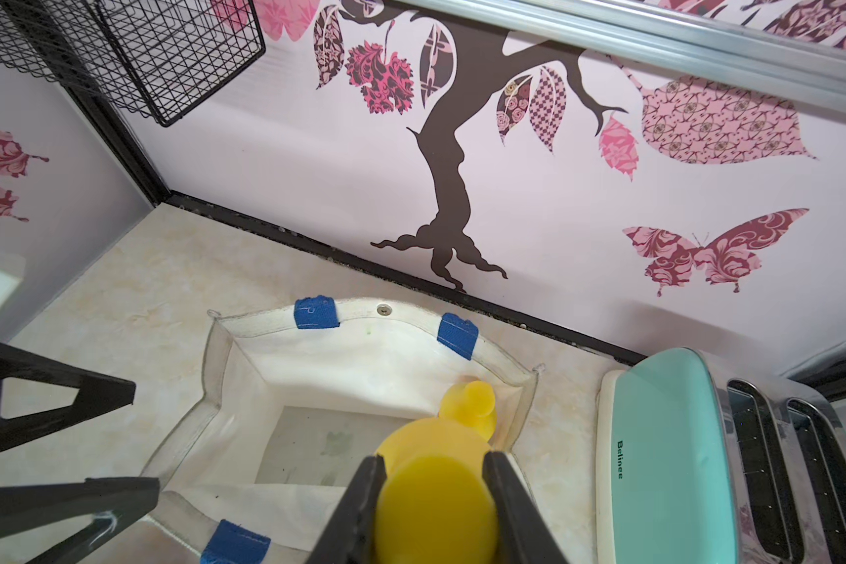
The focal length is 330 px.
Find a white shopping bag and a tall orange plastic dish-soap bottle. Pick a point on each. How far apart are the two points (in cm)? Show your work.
White shopping bag: pixel (324, 371), depth ~ 41.0 cm
Tall orange plastic dish-soap bottle: pixel (436, 513), depth ~ 7.4 cm
Offset across the image ~ 14.7 cm
Depth offset = 41.0 - 7.4 = 33.6 cm
Distance = sqrt(offset across the image**2 + depth offset**2) = sqrt(14.7**2 + 33.6**2) = 36.7 cm
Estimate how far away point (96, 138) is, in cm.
56.1
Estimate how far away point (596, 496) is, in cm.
44.5
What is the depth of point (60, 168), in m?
0.53
